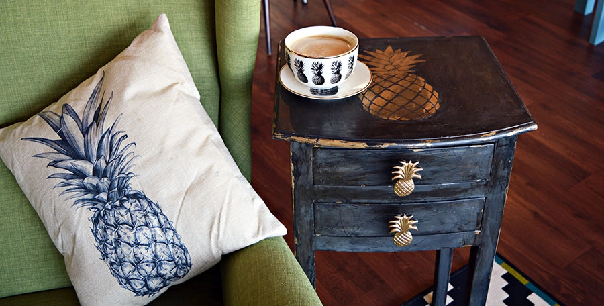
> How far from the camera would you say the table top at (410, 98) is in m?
Its depth is about 1.41 metres.
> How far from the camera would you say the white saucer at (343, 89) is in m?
I'd estimate 1.42 metres.
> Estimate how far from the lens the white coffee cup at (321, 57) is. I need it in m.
Approximately 1.36 metres.
